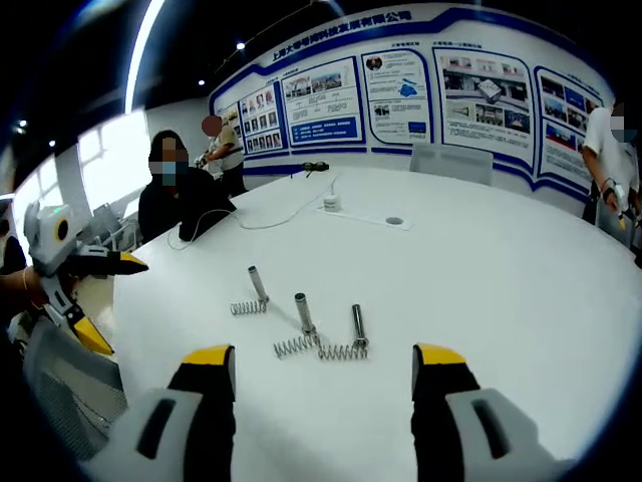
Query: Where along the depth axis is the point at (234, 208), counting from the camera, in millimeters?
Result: The camera is 686 millimeters from the point at (234, 208).
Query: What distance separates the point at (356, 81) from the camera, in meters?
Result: That's 1.742 meters.
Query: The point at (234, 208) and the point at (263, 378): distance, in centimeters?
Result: Close to 62.5 centimeters.
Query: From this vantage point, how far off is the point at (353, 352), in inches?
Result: About 8.0 inches.
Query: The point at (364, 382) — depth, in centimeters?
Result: Roughly 17.4 centimeters.
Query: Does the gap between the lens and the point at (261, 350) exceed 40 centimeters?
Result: No
